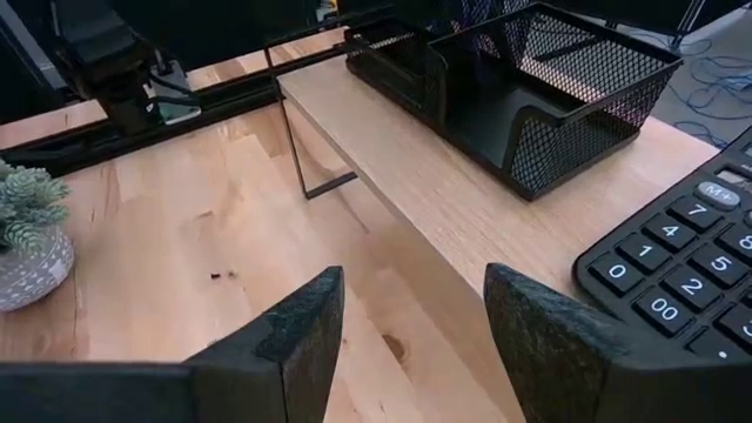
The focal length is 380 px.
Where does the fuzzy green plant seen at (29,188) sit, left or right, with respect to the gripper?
left
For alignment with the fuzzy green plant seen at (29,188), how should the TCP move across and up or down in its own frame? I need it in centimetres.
left by 30.8 centimetres, down by 3.8 centimetres
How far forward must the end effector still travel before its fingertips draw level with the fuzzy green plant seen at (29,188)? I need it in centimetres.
approximately 21.2 centimetres
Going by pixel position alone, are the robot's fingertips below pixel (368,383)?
no
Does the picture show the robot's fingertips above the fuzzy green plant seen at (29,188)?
no
